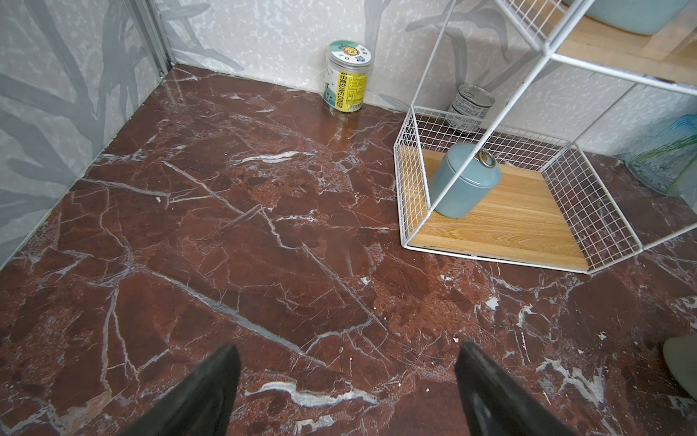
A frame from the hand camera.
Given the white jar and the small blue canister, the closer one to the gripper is the small blue canister.
